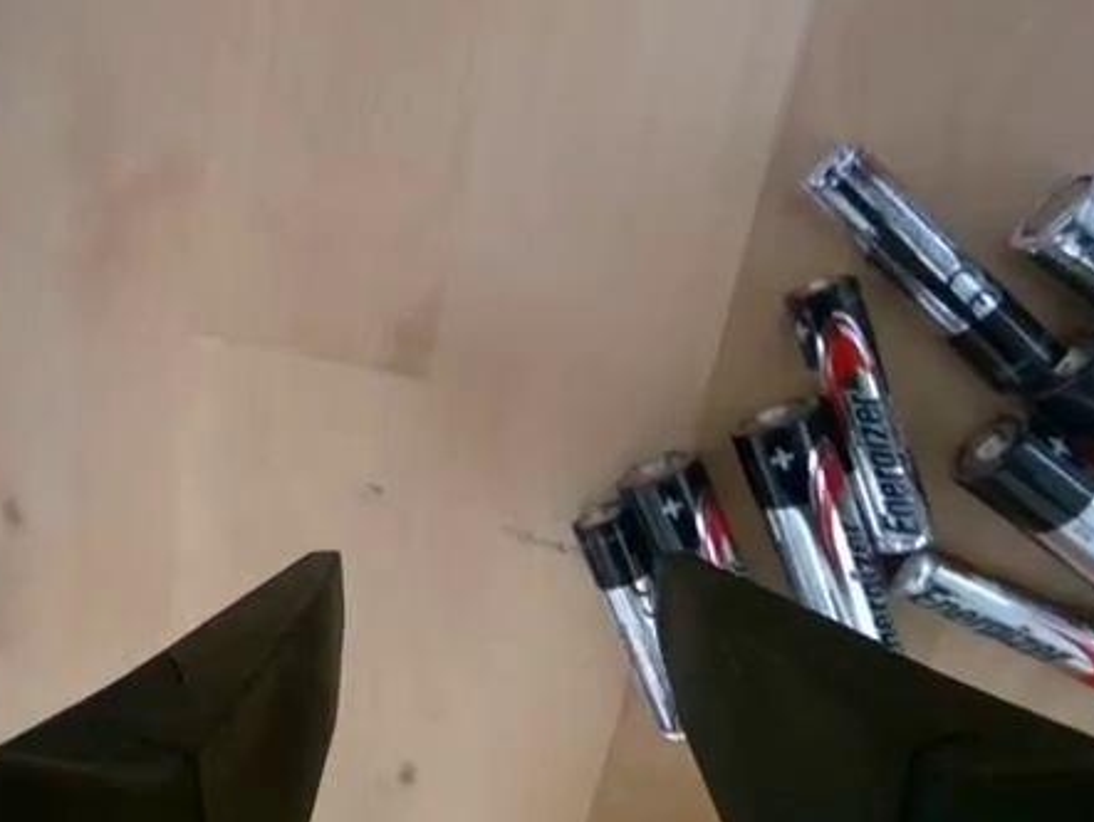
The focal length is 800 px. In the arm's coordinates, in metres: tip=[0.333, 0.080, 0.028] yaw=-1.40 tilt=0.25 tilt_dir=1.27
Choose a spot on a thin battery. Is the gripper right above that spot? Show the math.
Thin battery: at (1001, 340)
Spot straight below the gripper: (545, 514)
Offset right in the image ≈ 0.064 m
Offset up in the image ≈ 0.033 m
Image right, in the arm's axes = (cos(yaw), sin(yaw)) = (cos(-1.40), sin(-1.40)) = (0.170, -0.985)
Image up, in the arm's axes = (-sin(yaw), cos(yaw)) = (0.985, 0.170)
Move = offset right · image right + offset up · image up = 0.064 · (0.170, -0.985) + 0.033 · (0.985, 0.170) = (0.043, -0.057) m
Goal = tip + move = (0.333, 0.080) + (0.043, -0.057) = (0.376, 0.023) m
Length of the move = √(0.043² + (-0.057)²) = 0.071 m
Lined up (within 0.02 m)? 0.071 ≥ 0.02, so no
